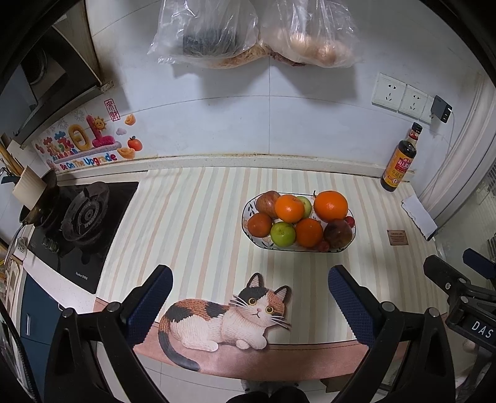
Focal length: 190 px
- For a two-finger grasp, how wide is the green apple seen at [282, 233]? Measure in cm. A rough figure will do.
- My estimate is 5cm.
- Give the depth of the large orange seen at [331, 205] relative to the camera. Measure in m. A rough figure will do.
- I'd say 0.39m.
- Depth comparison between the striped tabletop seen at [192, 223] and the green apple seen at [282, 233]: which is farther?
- It's the striped tabletop.
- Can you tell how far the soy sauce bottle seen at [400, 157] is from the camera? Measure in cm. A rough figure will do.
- Around 40cm.
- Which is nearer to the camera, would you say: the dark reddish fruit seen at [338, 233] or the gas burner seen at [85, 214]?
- The dark reddish fruit is closest.
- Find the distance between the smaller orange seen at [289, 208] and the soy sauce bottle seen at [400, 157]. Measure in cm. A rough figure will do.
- Somewhere around 39cm.
